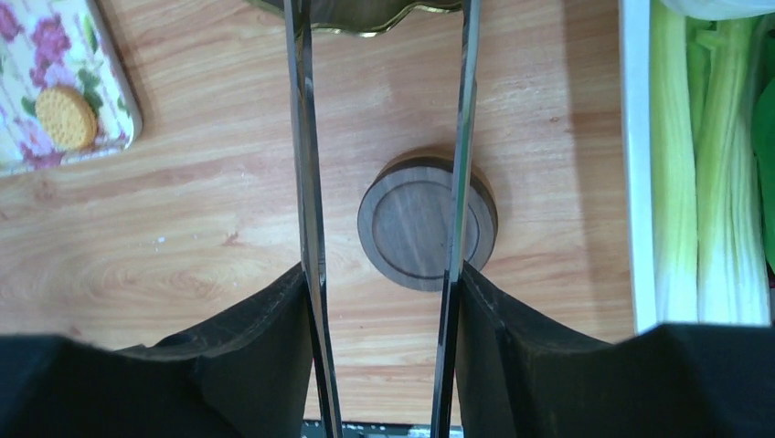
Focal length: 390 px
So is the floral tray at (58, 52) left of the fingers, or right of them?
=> left
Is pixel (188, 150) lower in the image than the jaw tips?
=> no
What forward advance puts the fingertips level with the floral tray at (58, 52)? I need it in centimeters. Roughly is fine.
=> ~21 cm
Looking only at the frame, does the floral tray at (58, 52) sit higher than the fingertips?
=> yes
